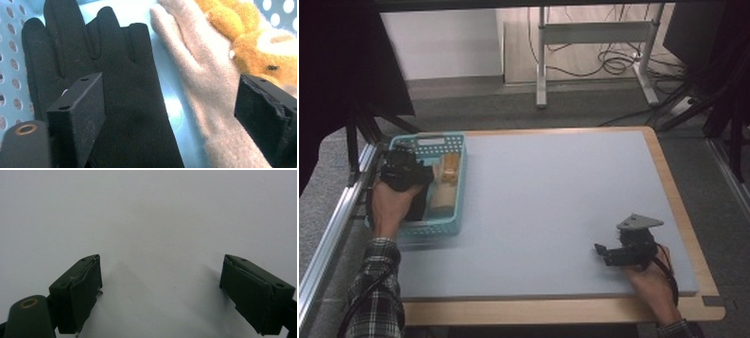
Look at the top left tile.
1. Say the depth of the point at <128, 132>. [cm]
Around 13.5 cm
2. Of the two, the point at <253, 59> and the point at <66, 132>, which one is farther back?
The point at <253, 59>
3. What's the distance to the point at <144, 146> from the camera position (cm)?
Around 13.3 cm
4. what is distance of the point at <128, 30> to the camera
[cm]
Around 16.4 cm
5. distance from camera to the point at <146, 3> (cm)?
Around 19.7 cm
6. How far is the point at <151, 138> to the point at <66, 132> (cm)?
Around 7.4 cm
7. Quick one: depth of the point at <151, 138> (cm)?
Around 13.5 cm
